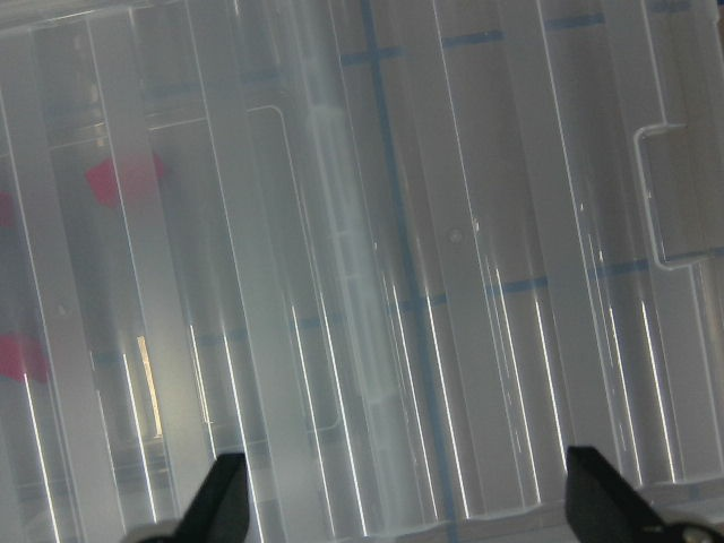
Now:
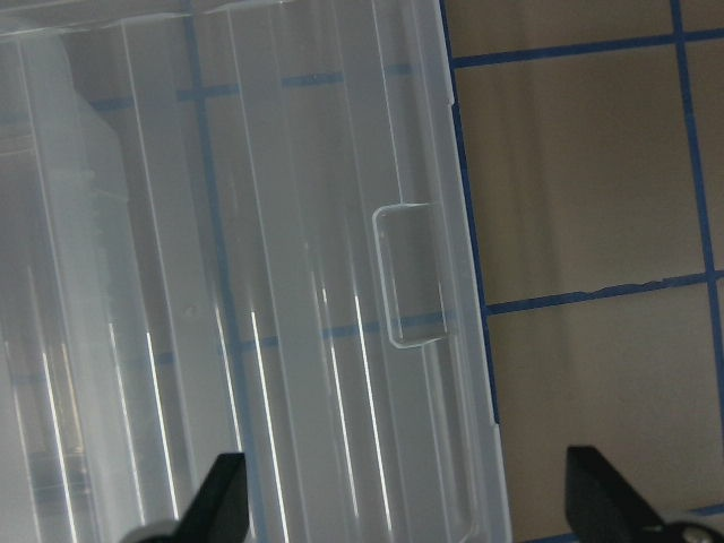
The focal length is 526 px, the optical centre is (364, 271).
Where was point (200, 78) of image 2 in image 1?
[373, 40]
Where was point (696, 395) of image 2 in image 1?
out of view
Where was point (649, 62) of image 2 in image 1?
out of view
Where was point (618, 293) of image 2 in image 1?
out of view
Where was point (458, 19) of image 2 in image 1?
out of view
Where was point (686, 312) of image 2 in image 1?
out of view
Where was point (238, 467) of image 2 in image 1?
on the gripper
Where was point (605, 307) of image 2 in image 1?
out of view
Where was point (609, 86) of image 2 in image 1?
out of view
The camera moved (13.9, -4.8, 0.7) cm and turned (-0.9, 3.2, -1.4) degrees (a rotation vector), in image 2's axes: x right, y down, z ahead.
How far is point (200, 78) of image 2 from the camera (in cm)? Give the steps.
Match in image 1: (373, 40)
Lens distortion: small
With the camera's turn undone = (373, 40) rotated by (0.9, -3.2, 1.4) degrees = (349, 30)
Parallax in x = 349 - 200 = 149 px
Pixels from centre = 349 - 364 = -15 px
Depth = (focal length * move right - pixels from centre * move ahead) / parallax = (526 * 13.9 - (-15) * 0.7) / 149 = (7311.4 - (-10.5)) / 149 = 7321.9 / 149 = 49.1 cm
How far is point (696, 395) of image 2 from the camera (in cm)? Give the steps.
Match in image 1: out of view, so can't triangulate
Depth by eye ~ 53.4 cm
